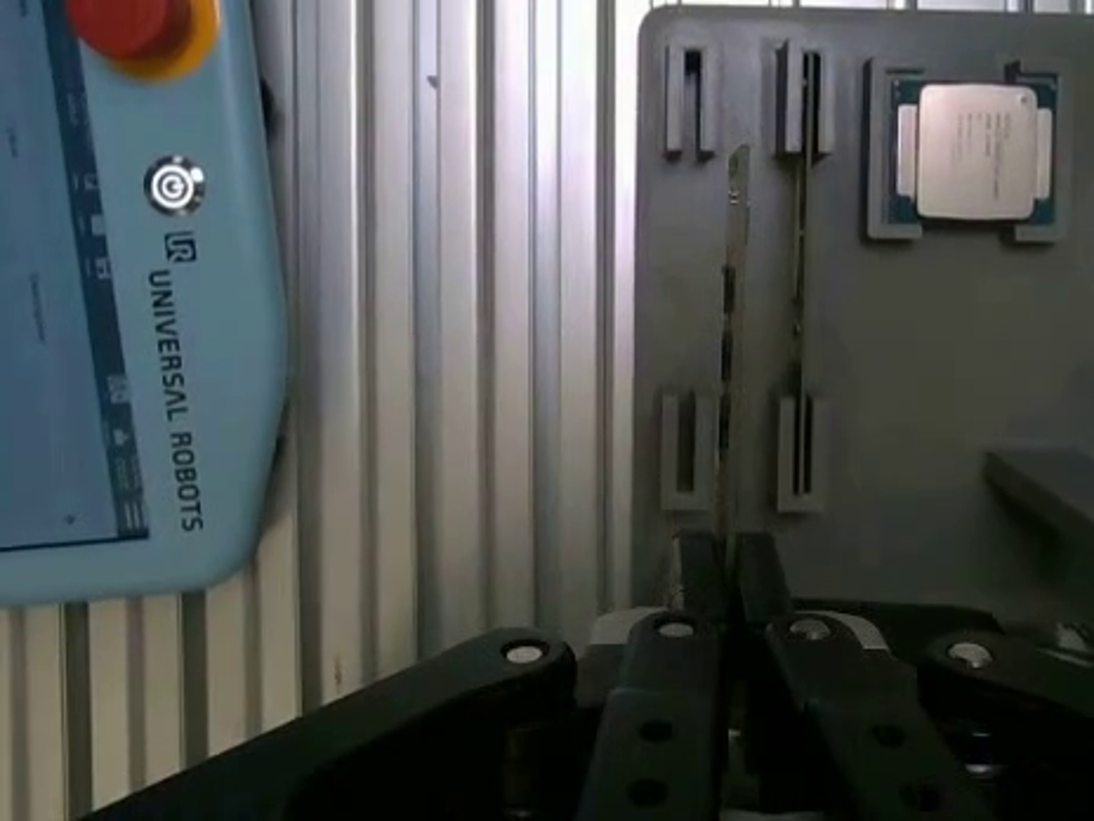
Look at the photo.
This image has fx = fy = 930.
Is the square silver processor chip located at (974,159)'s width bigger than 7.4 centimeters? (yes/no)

No

